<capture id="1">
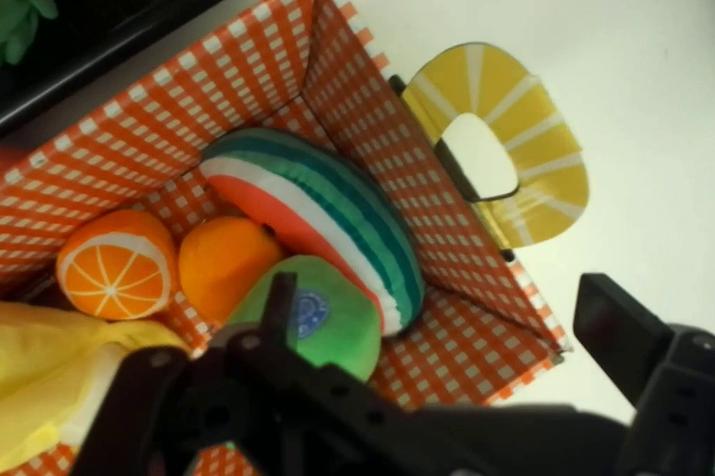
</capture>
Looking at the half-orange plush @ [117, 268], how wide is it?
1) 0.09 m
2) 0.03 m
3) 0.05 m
3
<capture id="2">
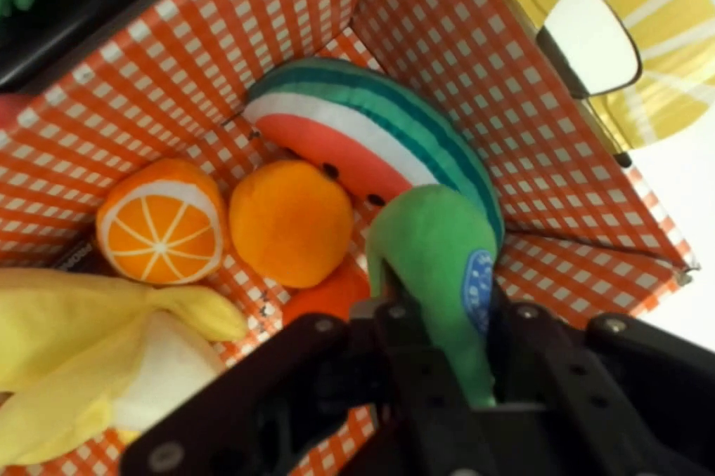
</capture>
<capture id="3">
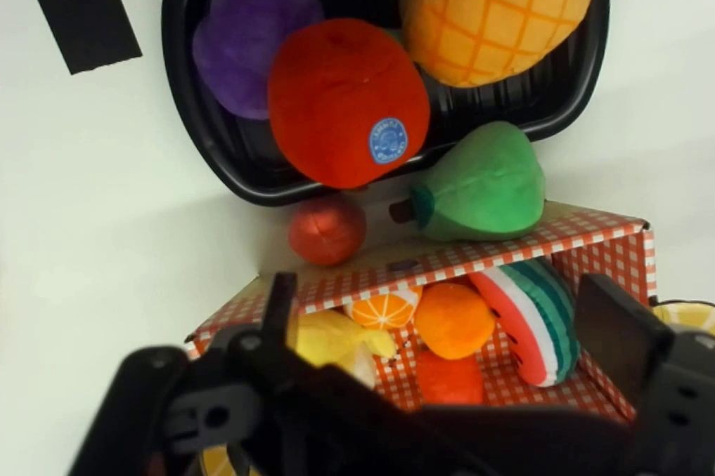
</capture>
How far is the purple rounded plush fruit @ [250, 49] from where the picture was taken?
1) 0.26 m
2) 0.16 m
1
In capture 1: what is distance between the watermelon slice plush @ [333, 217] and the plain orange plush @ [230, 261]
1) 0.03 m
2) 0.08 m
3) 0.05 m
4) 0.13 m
3
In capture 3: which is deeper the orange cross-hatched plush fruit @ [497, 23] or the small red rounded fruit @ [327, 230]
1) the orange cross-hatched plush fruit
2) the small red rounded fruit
2
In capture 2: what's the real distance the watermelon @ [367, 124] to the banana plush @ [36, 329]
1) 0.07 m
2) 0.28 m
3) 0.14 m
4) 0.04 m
3
